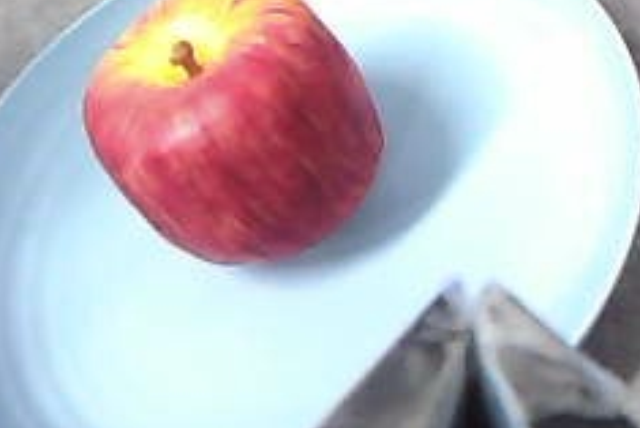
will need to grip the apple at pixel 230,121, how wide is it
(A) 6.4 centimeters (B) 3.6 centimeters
(A)
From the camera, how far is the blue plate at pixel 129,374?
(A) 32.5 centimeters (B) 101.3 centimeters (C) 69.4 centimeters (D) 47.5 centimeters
(A)
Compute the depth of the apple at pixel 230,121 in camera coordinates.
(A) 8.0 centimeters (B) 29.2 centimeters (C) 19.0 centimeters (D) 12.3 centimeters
(B)
